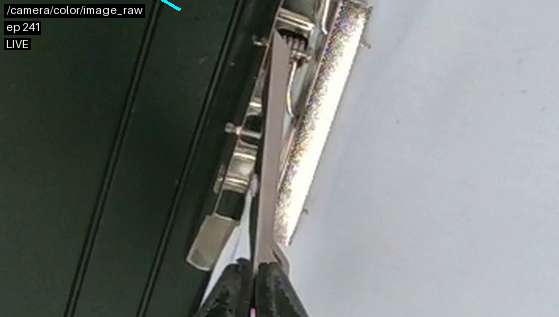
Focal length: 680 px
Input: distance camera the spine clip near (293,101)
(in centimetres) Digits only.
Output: 18.1
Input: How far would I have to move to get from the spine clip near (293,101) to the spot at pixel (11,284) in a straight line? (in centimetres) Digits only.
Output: 9.2
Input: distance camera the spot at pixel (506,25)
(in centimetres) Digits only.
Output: 19.3
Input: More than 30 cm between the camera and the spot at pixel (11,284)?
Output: No
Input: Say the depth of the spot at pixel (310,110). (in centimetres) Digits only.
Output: 18.4
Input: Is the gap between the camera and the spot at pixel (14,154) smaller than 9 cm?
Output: No
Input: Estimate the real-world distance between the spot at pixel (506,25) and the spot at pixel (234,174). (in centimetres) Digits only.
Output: 8.8
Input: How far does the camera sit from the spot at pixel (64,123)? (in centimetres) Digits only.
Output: 17.3
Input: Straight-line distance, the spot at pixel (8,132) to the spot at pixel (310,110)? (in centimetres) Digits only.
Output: 7.8
